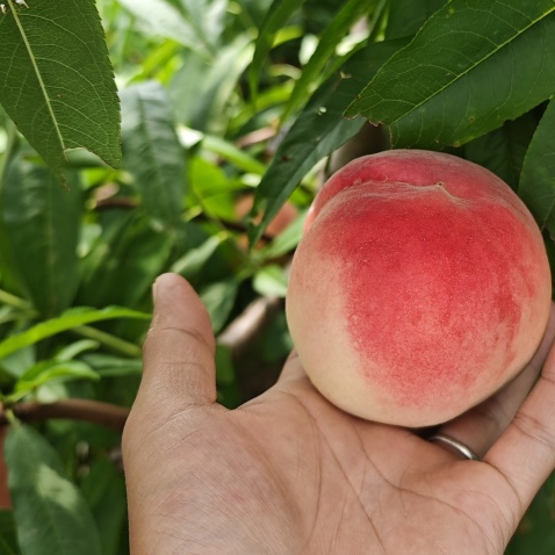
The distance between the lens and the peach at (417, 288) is 45.1 centimeters.
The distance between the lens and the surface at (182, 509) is 45.2 centimeters.
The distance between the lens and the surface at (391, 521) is 48.4 centimeters.
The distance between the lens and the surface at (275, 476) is 47.5 centimeters.
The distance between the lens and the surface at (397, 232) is 45.1 centimeters.
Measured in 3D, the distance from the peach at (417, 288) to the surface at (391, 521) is 7.7 centimeters.
